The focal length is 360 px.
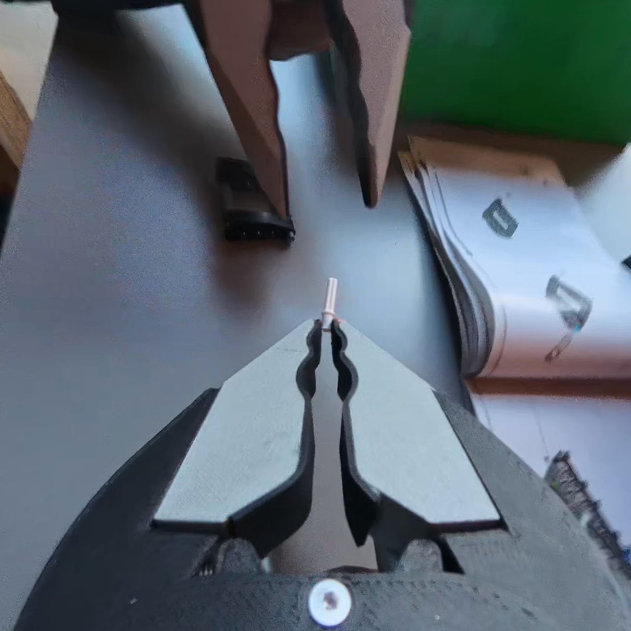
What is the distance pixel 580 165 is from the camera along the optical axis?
0.306 metres

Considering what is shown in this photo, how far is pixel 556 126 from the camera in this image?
0.308 m

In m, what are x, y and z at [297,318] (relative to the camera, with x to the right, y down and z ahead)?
(-0.009, 0.004, 0.190)

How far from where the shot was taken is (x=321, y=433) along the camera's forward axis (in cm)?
16.1

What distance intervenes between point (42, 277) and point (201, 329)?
3.07 inches

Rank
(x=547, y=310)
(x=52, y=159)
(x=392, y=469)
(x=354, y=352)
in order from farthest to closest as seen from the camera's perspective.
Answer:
(x=52, y=159), (x=547, y=310), (x=354, y=352), (x=392, y=469)

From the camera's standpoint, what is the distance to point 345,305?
0.653ft

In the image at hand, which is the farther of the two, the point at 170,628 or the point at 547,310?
the point at 547,310

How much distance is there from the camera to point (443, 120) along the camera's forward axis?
0.297 meters

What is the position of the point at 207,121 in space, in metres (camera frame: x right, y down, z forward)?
(-0.070, -0.124, 0.255)

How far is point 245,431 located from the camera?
8.0 centimetres

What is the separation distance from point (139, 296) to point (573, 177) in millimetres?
332

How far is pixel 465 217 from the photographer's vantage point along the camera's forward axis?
23.8 cm

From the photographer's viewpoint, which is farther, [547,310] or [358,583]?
[547,310]

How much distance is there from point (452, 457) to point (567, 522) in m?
0.022

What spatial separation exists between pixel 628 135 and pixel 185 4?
0.367m

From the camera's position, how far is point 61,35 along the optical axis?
27.1 centimetres
